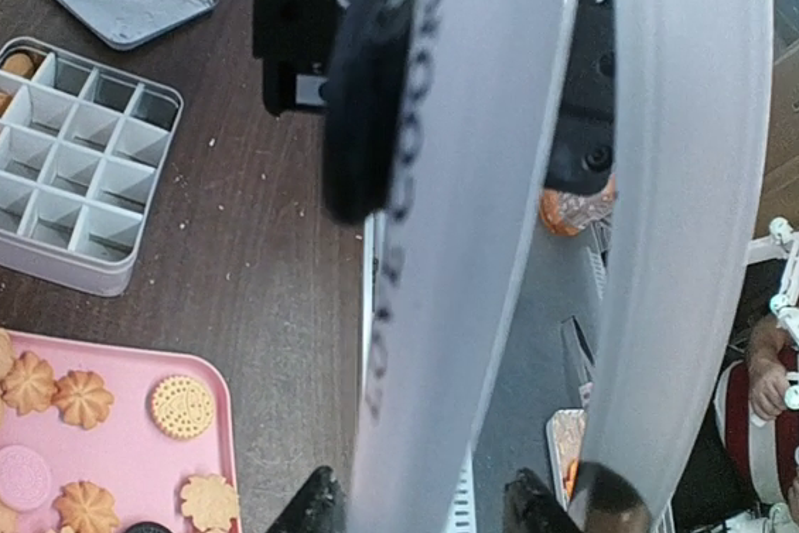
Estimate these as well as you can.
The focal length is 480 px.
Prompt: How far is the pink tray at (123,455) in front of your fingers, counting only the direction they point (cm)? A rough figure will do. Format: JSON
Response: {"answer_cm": 12}

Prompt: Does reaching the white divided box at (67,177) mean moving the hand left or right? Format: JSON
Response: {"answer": "left"}

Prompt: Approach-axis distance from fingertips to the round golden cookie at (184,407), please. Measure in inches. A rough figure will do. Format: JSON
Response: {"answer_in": 6}

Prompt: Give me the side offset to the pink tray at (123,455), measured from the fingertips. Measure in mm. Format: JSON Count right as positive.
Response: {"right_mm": -210}

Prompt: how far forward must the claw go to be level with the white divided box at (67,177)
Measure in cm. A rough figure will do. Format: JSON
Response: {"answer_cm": 23}

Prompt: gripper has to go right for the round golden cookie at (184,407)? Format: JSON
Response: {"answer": false}

